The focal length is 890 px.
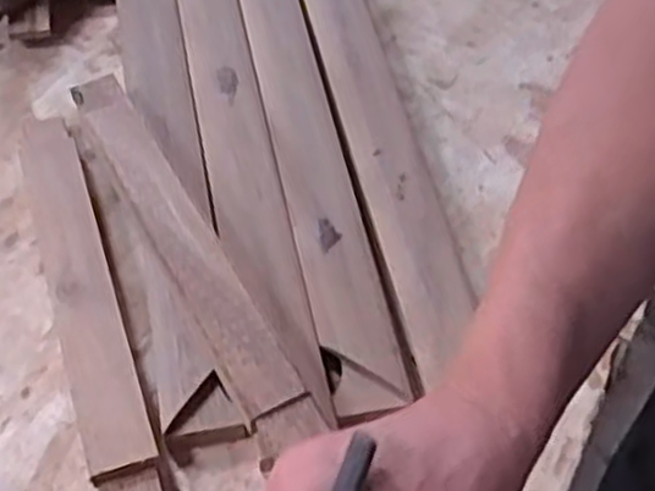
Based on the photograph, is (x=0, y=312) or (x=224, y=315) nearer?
(x=224, y=315)

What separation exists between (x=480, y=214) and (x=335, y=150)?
11.0 cm

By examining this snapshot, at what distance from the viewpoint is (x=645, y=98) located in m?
0.36

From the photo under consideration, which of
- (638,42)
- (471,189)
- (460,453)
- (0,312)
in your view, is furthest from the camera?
(471,189)

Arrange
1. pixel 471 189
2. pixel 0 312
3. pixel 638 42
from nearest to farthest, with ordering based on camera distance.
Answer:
1. pixel 638 42
2. pixel 0 312
3. pixel 471 189

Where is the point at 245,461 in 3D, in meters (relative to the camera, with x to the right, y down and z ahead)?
(-0.047, 0.124, 0.512)

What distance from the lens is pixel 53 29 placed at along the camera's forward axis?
69.3 centimetres

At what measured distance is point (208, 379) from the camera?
512mm

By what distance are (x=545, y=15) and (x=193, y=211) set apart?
36.6 centimetres

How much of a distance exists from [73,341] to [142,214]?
0.09 metres

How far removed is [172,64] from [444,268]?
0.25m

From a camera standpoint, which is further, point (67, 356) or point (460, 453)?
point (67, 356)

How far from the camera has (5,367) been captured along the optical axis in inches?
21.41

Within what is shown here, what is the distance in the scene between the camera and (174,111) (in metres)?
0.62

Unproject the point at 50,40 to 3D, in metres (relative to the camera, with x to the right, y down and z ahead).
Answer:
(-0.216, -0.160, 0.692)

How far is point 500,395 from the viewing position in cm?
33.5

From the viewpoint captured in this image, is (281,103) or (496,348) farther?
(281,103)

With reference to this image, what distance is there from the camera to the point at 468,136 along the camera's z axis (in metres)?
0.66

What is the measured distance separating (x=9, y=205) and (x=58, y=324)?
0.380 feet

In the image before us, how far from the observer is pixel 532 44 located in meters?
0.72

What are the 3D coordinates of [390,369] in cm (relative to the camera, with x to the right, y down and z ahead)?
(3.7, 7.2, 51.9)

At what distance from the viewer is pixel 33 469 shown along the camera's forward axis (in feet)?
1.66

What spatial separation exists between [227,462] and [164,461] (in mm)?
36
